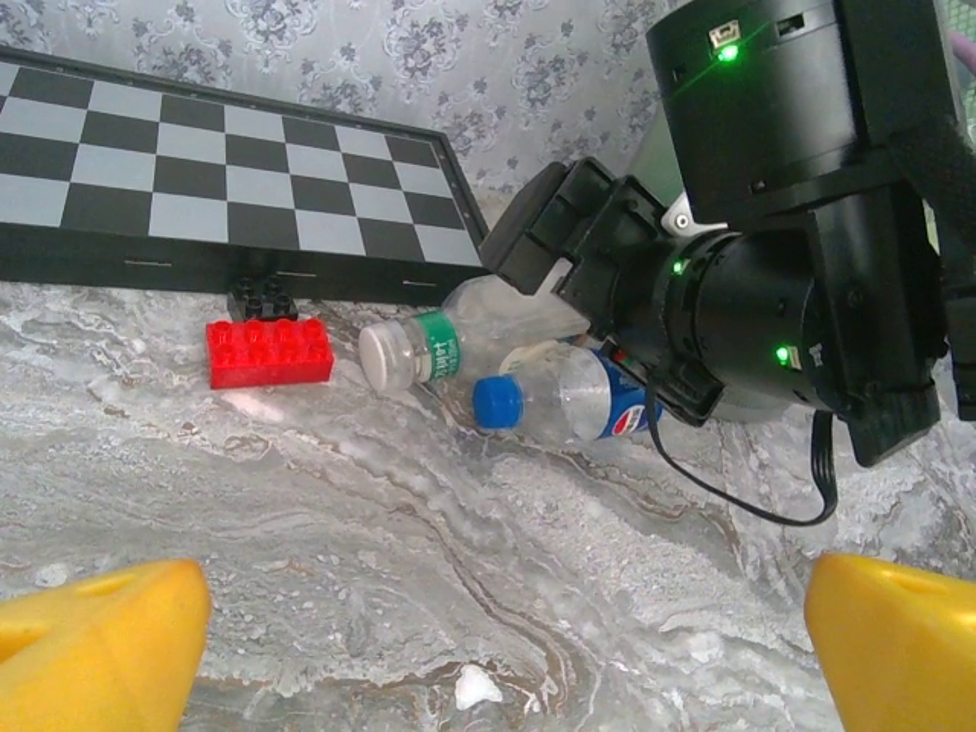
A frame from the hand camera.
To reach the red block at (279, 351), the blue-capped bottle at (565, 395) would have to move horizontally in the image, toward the left.
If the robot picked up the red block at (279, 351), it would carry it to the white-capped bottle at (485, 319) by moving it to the right in the frame.
